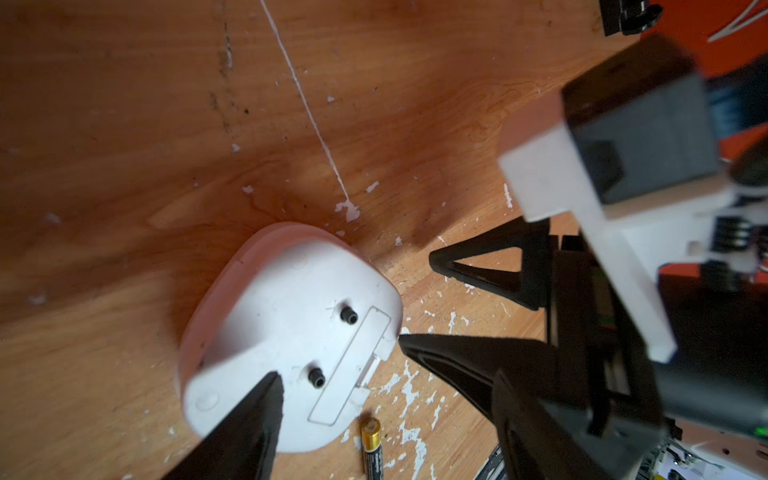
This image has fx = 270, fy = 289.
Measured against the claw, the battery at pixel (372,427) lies left.
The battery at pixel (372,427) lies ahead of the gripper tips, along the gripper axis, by 52 millimeters.
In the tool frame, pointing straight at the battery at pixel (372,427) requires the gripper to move down.
